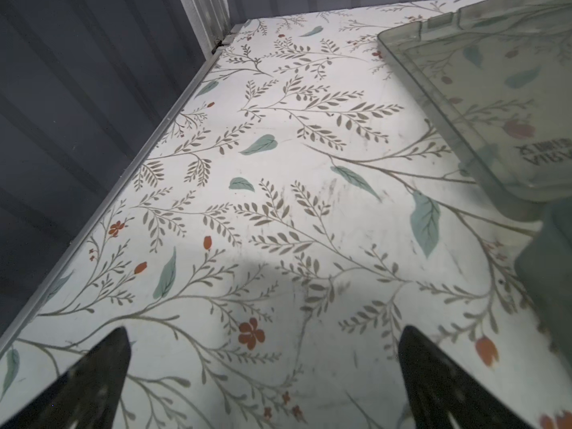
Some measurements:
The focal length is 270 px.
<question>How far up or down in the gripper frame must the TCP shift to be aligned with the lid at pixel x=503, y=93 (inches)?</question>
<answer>2.3 up</answer>
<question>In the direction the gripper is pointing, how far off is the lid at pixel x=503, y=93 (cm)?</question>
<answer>13.4</answer>
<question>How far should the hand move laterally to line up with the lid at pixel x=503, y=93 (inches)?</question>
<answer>6.6 right</answer>
